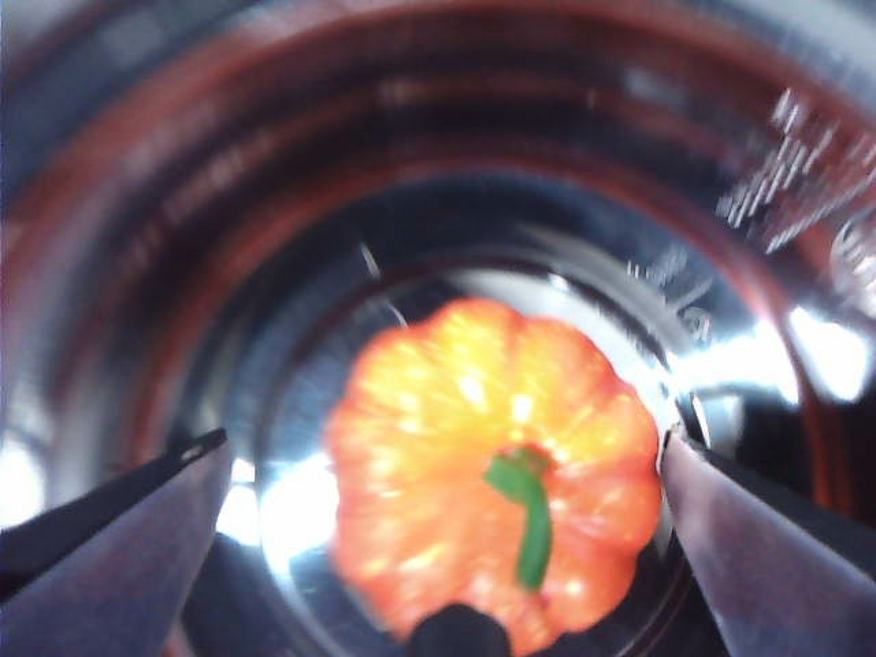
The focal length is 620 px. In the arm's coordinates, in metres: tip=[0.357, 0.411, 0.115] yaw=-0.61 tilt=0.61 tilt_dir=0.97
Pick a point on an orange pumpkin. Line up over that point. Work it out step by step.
Orange pumpkin: at (479, 535)
Spot straight below the gripper: (448, 445)
Error right in the picture ≈ 0.006 m
Error up in the picture ≈ -0.016 m
Picture right, in the arm's axes = (cos(yaw), sin(yaw)) = (cos(-0.61), sin(-0.61)) = (0.820, -0.573)
Picture up, in the arm's axes = (-sin(yaw), cos(yaw)) = (0.573, 0.820)
Move = error right × picture right + error up × picture up = 0.006 × (0.820, -0.573) + (-0.016) × (0.573, 0.820) = (-0.004, -0.017) m
Target = tip + move = (0.357, 0.411) + (-0.004, -0.017) = (0.353, 0.394) m
Length of the move = √((-0.004)² + (-0.017)²) = 0.017 m
Lined up already (within 0.02 m)? 0.017 < 0.02, so yes
